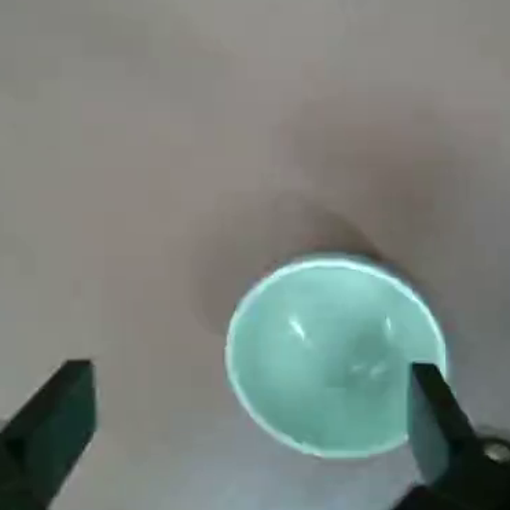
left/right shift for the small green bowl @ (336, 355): right: 4.0 centimeters
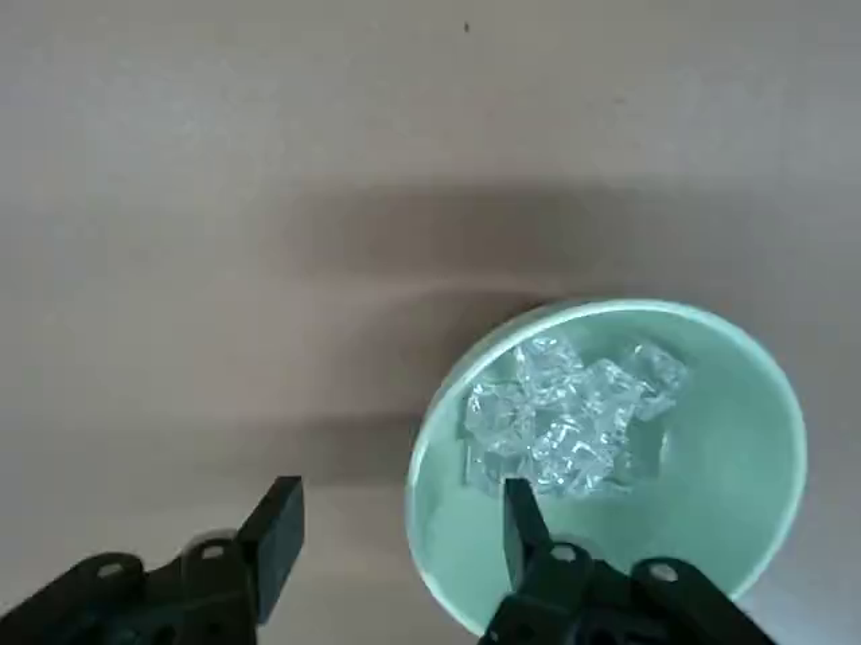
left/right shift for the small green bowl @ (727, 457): right: 10.4 centimeters
